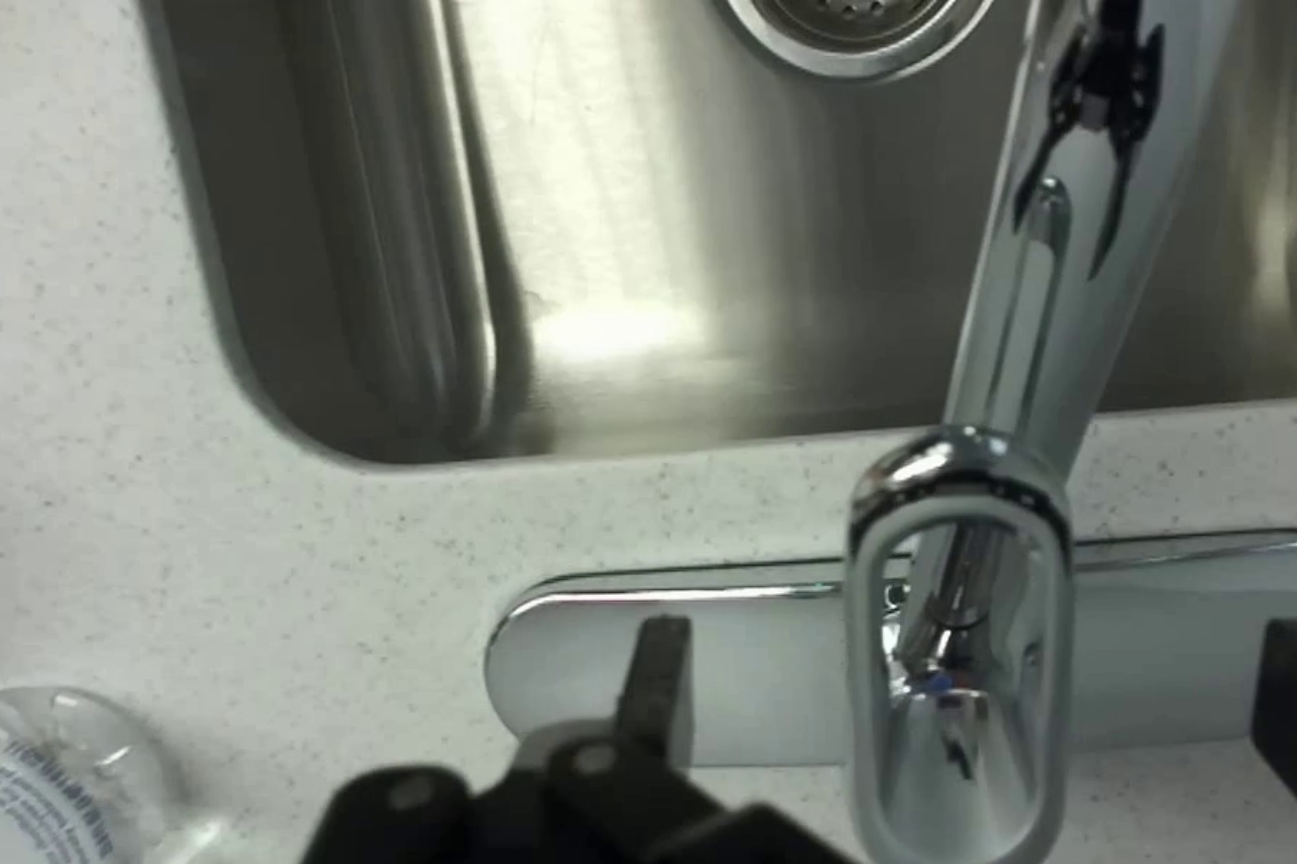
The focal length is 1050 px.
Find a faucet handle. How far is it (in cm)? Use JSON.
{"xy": [956, 654], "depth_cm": 20.7}
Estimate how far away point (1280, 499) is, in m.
0.288
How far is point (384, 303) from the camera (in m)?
0.405
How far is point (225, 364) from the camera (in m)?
0.294
